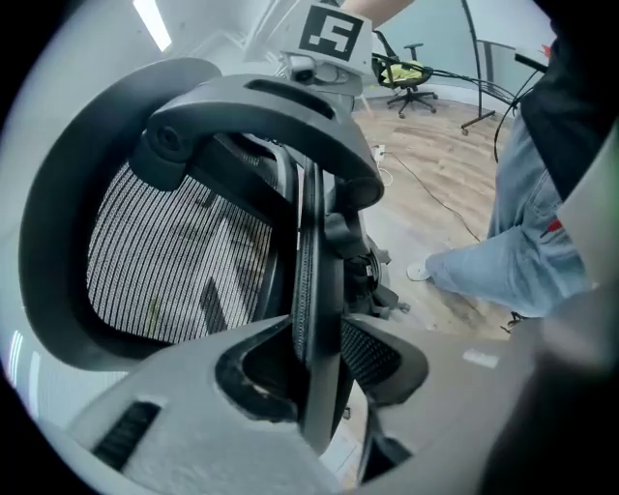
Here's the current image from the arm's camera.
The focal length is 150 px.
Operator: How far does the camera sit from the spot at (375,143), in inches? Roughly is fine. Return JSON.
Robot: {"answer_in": 55}
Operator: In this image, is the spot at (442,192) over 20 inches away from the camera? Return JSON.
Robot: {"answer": true}
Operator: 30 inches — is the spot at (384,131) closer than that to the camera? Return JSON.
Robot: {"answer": false}
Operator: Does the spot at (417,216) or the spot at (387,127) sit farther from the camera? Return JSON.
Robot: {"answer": "spot at (387,127)"}
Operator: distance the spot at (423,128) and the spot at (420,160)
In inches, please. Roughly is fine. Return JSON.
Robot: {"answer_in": 20}
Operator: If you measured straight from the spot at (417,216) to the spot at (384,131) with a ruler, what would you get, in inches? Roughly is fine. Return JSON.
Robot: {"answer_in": 49}
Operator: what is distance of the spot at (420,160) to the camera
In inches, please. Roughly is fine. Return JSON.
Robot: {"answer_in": 41}
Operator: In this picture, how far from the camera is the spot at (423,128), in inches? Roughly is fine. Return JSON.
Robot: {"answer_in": 42}
